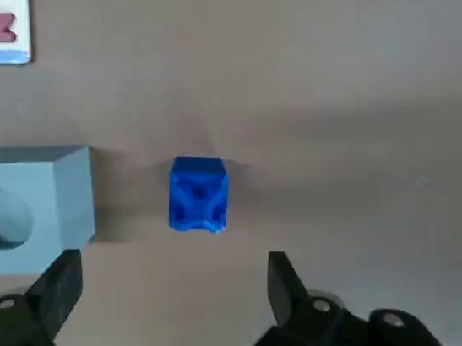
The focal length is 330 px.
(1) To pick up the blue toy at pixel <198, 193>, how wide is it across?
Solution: Somewhere near 2 inches.
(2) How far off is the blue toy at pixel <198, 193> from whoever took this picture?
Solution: 10 inches or so.
